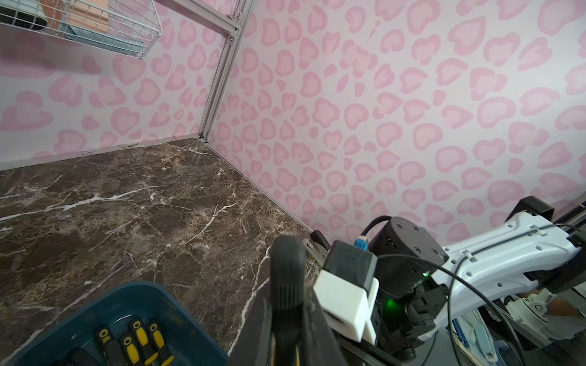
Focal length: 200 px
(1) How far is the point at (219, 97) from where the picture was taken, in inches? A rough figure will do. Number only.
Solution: 31
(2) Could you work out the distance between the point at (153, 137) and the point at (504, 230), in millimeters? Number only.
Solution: 833
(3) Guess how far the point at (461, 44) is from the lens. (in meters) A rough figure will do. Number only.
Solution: 0.48
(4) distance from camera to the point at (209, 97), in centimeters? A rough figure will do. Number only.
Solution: 76
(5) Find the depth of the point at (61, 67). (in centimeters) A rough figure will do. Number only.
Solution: 38
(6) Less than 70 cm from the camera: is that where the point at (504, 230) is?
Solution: yes
